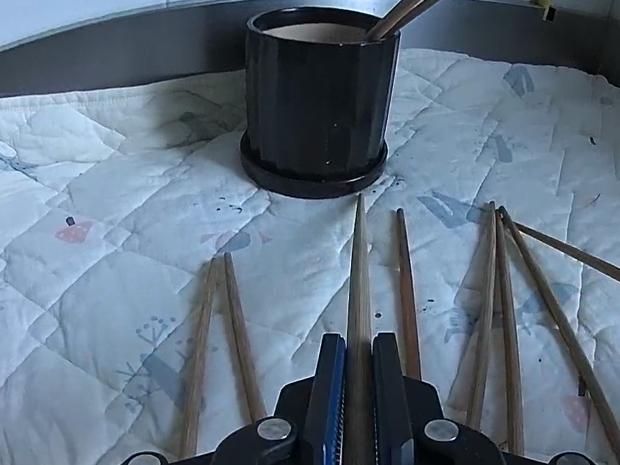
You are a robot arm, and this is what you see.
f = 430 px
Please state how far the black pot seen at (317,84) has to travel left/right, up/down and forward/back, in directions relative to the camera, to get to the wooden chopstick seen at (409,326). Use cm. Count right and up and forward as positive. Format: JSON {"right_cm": 5.2, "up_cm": -13.8, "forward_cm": -3.0}
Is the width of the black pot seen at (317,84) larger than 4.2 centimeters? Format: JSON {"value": true}
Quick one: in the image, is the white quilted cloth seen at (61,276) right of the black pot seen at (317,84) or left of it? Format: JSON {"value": "left"}
